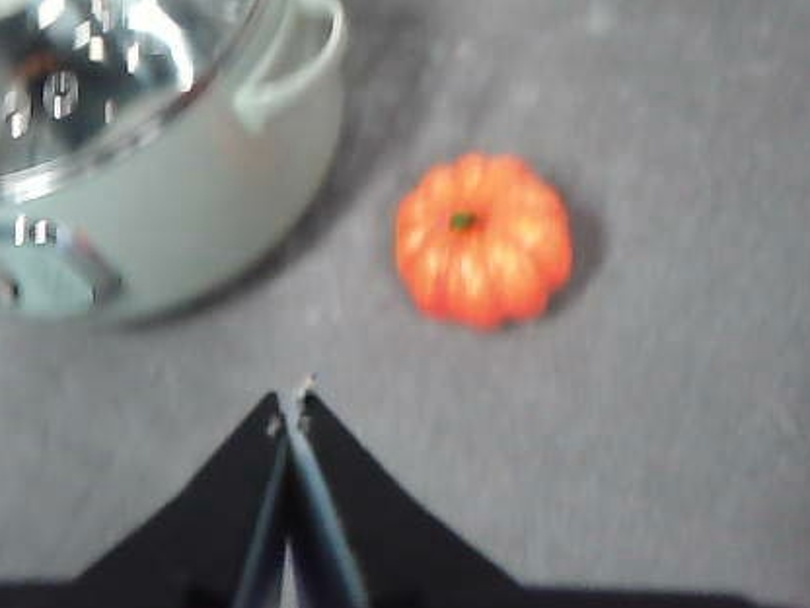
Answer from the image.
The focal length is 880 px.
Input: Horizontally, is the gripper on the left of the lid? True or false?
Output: false
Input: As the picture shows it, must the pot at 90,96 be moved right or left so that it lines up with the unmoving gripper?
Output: right
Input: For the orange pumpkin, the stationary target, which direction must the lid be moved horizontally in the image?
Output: right
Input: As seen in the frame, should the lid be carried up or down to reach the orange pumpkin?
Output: down
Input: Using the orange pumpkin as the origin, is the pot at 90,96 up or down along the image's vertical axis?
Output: up
